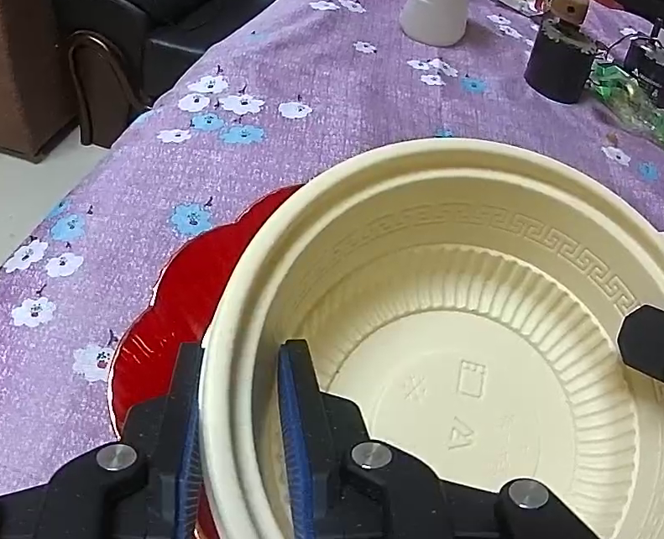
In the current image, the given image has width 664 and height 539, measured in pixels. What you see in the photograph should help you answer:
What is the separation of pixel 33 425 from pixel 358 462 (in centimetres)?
15.6

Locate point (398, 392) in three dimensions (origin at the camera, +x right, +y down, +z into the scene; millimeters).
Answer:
(21, 37, 153)

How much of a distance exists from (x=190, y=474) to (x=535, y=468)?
4.56 inches

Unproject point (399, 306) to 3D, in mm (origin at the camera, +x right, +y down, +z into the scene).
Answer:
(21, 12, 161)

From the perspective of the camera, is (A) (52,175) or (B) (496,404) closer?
(B) (496,404)

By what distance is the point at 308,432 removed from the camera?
8.9cm

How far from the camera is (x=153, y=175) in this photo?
0.893ft

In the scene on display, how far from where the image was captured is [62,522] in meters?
0.061

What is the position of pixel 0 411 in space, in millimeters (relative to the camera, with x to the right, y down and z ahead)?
(-131, 62, 174)

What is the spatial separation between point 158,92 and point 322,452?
4.218ft

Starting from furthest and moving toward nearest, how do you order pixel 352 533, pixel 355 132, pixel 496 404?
pixel 355 132
pixel 496 404
pixel 352 533

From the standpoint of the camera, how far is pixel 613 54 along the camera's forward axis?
49.3 centimetres

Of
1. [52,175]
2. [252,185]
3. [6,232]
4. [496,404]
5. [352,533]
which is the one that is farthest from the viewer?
[52,175]

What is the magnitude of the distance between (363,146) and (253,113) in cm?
7.3

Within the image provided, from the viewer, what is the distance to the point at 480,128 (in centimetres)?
35.9

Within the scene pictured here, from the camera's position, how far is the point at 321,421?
93 millimetres

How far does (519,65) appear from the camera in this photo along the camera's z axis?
0.444m

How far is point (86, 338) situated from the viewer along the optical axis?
0.205 meters

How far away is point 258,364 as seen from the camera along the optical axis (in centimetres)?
10.7

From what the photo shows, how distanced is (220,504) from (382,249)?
87 millimetres

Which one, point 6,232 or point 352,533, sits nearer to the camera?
point 352,533

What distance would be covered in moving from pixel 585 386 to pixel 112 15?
1.288 meters

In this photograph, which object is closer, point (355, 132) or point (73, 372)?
point (73, 372)
